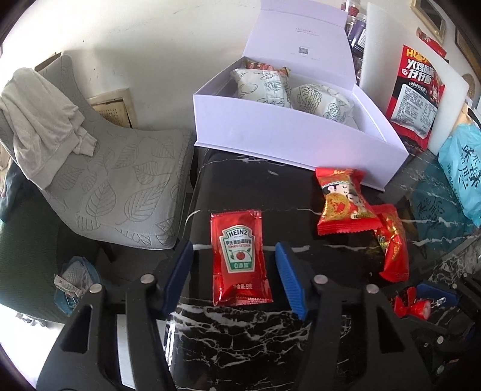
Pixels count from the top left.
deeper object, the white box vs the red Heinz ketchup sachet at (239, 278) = white box
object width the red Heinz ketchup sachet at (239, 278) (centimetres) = 3.3
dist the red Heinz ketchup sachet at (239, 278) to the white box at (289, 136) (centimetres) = 12.3
